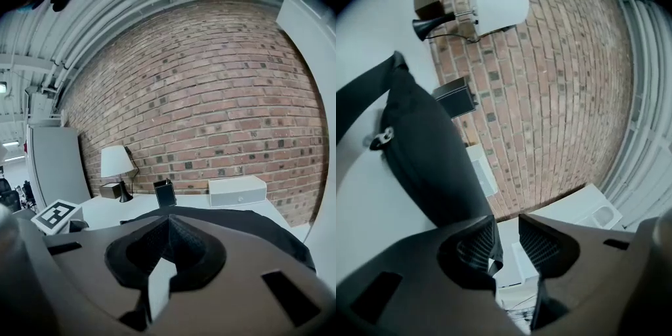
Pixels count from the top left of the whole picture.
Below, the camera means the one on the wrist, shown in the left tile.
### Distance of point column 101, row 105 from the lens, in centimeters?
73.3 centimeters

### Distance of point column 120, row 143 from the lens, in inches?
28.6 inches

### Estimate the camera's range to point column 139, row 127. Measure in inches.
24.9 inches

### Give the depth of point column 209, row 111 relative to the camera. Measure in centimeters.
46.1 centimeters

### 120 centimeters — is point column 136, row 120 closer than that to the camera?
Yep

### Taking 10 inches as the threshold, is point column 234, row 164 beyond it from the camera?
Yep

